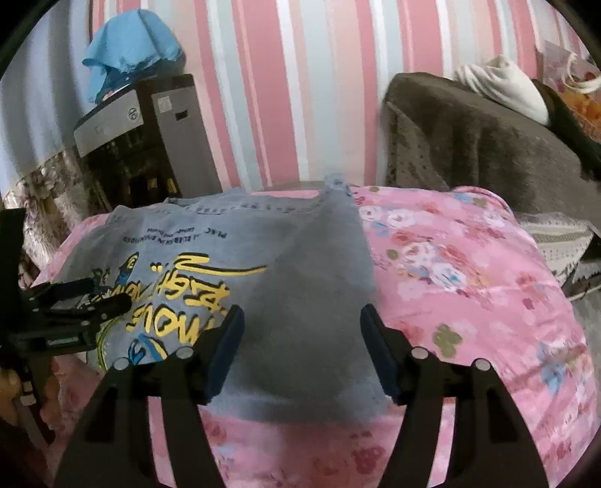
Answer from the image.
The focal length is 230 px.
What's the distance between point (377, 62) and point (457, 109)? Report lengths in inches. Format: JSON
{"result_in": 17}

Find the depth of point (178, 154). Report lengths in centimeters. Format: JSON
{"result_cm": 59}

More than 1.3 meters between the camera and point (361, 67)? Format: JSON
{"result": false}

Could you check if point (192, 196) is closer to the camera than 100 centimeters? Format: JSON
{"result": true}

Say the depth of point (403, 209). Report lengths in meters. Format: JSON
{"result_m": 0.29}

